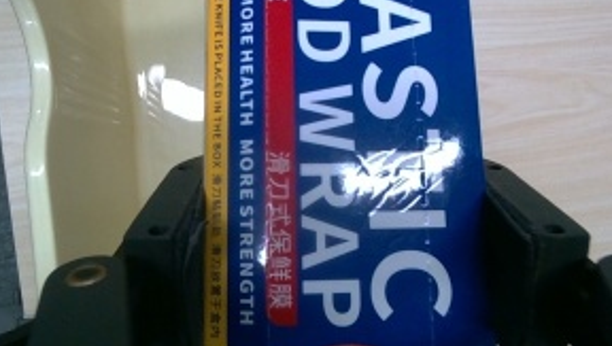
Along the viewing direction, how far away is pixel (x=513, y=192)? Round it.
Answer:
approx. 3 inches
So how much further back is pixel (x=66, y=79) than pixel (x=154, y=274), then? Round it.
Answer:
approx. 7 inches
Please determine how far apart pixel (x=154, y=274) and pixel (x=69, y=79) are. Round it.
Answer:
approx. 8 inches
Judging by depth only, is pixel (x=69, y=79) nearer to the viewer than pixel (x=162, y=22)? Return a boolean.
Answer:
true
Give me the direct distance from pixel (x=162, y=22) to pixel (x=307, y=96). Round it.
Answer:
approx. 12 inches
